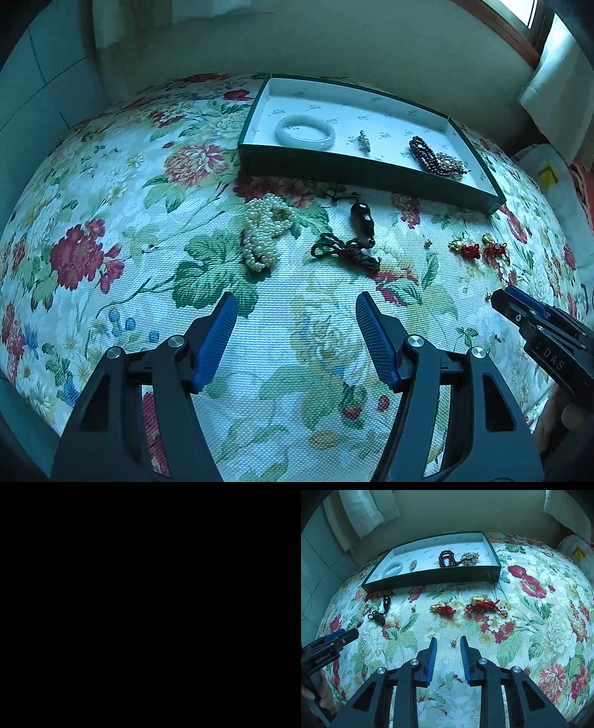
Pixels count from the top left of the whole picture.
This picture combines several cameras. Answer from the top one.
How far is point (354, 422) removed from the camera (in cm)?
10.9

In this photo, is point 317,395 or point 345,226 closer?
point 317,395

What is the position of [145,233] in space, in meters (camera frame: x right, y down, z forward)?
(-0.127, -0.005, 0.163)

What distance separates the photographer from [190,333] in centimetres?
8.1

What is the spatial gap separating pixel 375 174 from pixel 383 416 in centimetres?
20.1

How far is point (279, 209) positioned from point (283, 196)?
0.02 m

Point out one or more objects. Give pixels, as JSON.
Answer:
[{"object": "pearl necklace", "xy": [262, 231]}]

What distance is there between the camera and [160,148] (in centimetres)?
22.1

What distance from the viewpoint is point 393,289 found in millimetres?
163

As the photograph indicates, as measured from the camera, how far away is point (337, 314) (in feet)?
0.49

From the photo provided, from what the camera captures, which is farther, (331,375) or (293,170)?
(293,170)

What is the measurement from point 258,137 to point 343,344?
0.737ft

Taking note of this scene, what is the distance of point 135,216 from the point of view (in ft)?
0.56

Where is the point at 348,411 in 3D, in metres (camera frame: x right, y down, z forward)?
(0.033, 0.111, 0.114)

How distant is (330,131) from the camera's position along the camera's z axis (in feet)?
0.82

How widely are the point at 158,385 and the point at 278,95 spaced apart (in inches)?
14.81

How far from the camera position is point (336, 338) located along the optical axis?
140 mm

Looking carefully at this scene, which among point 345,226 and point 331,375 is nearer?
point 331,375
